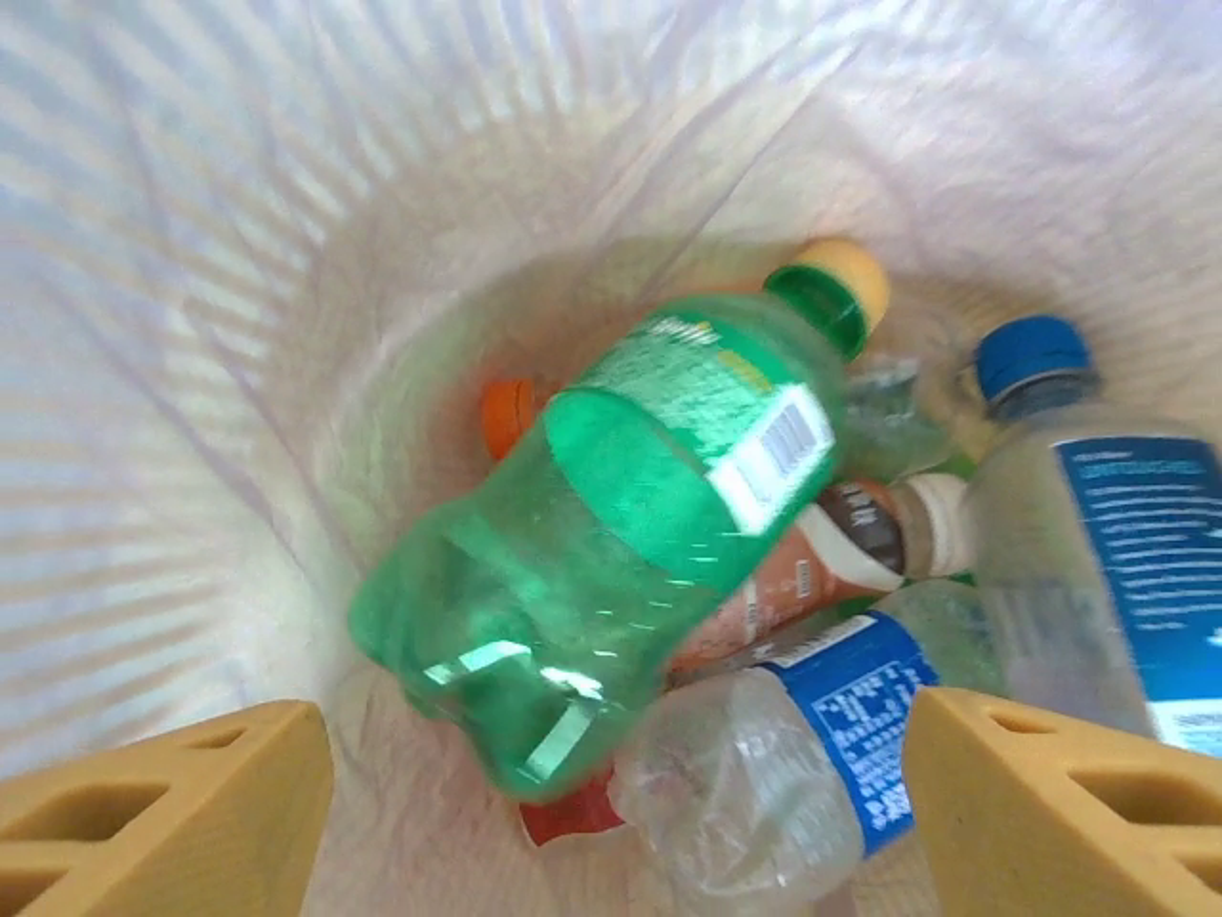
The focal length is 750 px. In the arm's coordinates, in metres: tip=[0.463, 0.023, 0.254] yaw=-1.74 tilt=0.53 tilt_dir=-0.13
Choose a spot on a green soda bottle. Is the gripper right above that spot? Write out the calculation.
Green soda bottle: at (527, 612)
Where the gripper would land: (614, 650)
Gap right in the image ≈ -0.016 m
Gap up in the image ≈ 0.008 m
Image right, in the arm's axes = (cos(yaw), sin(yaw)) = (cos(-1.74), sin(-1.74)) = (-0.168, -0.986)
Image up, in the arm's axes = (-sin(yaw), cos(yaw)) = (0.986, -0.168)
Move = gap right × image right + gap up × image up = -0.016 × (-0.168, -0.986) + 0.008 × (0.986, -0.168) = (0.011, 0.014) m
New position = tip + move = (0.463, 0.023) + (0.011, 0.014) = (0.474, 0.037) m
Length of the move = √(0.011² + 0.014²) = 0.018 m
Lined up (within 0.02 m)? 0.018 < 0.02, so yes
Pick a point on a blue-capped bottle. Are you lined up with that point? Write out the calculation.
Blue-capped bottle: at (1096, 495)
Where the gripper would land: (614, 650)
Gap right in the image ≈ 0.113 m
Gap up in the image ≈ 0.032 m
Image right, in the arm's axes = (cos(yaw), sin(yaw)) = (cos(-1.74), sin(-1.74)) = (-0.168, -0.986)
Image up, in the arm's axes = (-sin(yaw), cos(yaw)) = (0.986, -0.168)
Move = gap right × image right + gap up × image up = 0.113 × (-0.168, -0.986) + 0.032 × (0.986, -0.168) = (0.013, -0.117) m
New position = tip + move = (0.463, 0.023) + (0.013, -0.117) = (0.476, -0.094) m
Length of the move = √(0.013² + (-0.117)²) = 0.118 m
Lined up (within 0.02 m)? 0.118 ≥ 0.02, so no
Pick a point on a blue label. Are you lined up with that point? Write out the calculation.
Blue label: at (854, 677)
Where the gripper would land: (614, 650)
Gap right in the image ≈ 0.063 m
Gap up in the image ≈ -0.016 m
Image right, in the arm's axes = (cos(yaw), sin(yaw)) = (cos(-1.74), sin(-1.74)) = (-0.168, -0.986)
Image up, in the arm's axes = (-sin(yaw), cos(yaw)) = (0.986, -0.168)
Move = gap right × image right + gap up × image up = 0.063 × (-0.168, -0.986) + (-0.016) × (0.986, -0.168) = (-0.026, -0.059) m
New position = tip + move = (0.463, 0.023) + (-0.026, -0.059) = (0.437, -0.036) m
Length of the move = √((-0.026)² + (-0.059)²) = 0.064 m
Lined up (within 0.02 m)? 0.064 ≥ 0.02, so no
